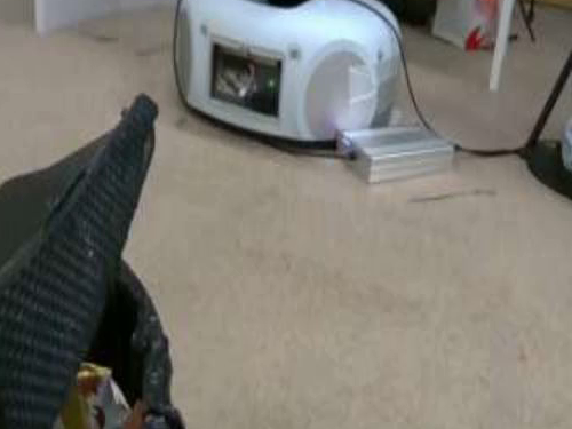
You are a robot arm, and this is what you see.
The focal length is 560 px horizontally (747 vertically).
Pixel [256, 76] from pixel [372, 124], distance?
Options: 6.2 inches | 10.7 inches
10.7 inches
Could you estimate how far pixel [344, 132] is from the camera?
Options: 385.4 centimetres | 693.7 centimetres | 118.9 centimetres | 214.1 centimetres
118.9 centimetres
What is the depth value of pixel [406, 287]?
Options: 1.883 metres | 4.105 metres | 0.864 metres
0.864 metres
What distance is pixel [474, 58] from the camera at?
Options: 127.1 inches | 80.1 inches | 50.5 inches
80.1 inches
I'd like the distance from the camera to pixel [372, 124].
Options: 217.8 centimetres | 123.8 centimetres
123.8 centimetres
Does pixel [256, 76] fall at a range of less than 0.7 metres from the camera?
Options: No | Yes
No
